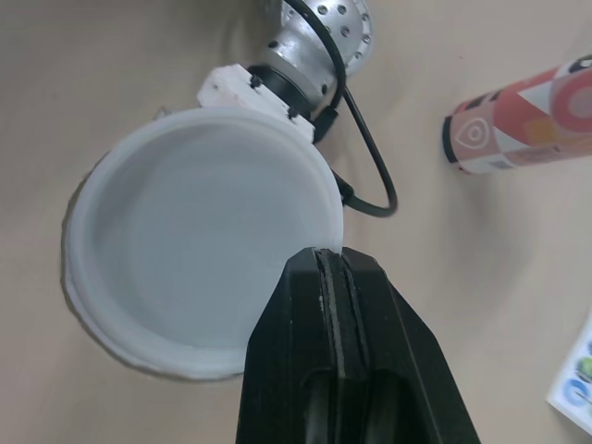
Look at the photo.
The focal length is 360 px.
A string stretched from the spot at pixel [247, 146] to the spot at pixel [554, 385] would measure 45.7 cm.
Seen from the camera, of the spot at pixel [247, 146] and the spot at pixel [465, 96] the further one is the spot at pixel [465, 96].
In terms of distance to the camera, between the spot at pixel [298, 316] and the spot at pixel [479, 145] the larger belongs to the spot at pixel [479, 145].
The spot at pixel [205, 123] and the spot at pixel [479, 145] are 27.3 cm apart.
